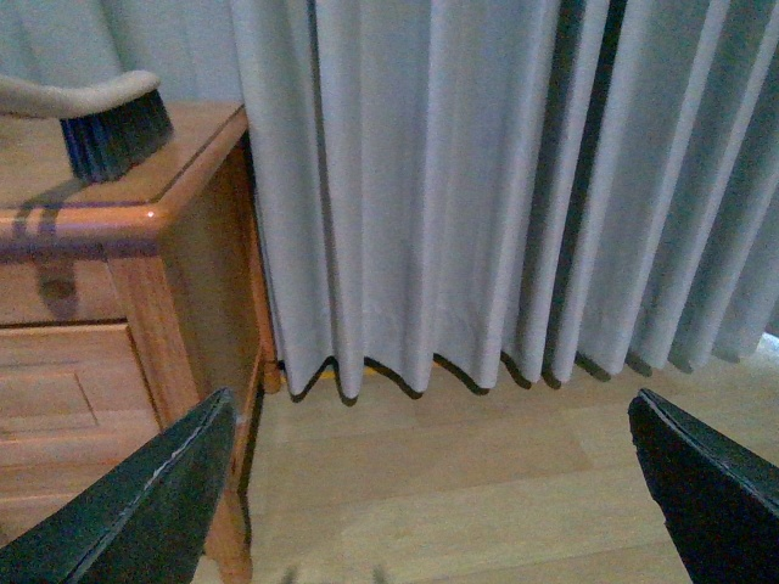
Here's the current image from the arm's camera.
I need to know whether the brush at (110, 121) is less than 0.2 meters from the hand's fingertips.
Nope
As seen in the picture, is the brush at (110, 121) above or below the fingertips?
Above
